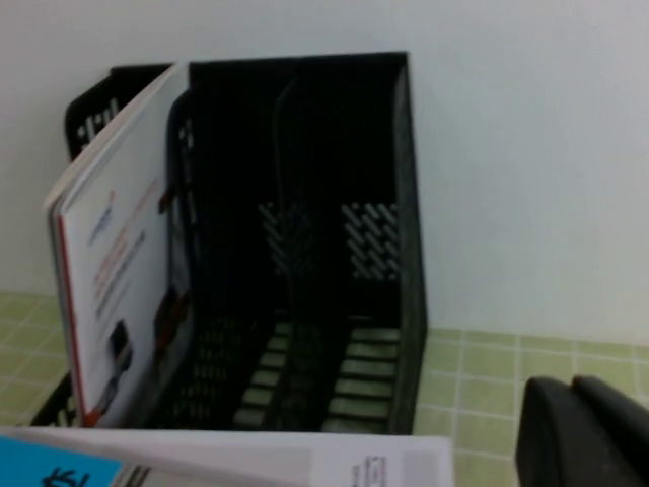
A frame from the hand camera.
farther from viewpoint the spot at (32,298) vs the spot at (213,320):
the spot at (32,298)
the holder @ (305,203) camera depth:
50 centimetres
the spot at (166,403) ↔ the holder @ (305,203) distance:
20 centimetres
spatial distance the spot at (494,304) to the spot at (16,295):
53 centimetres
estimated 3D distance, the spot at (32,298) to the spot at (563,277):
57 centimetres
the spot at (460,355) camera range:
56 centimetres
depth at the spot at (563,277):
54 centimetres
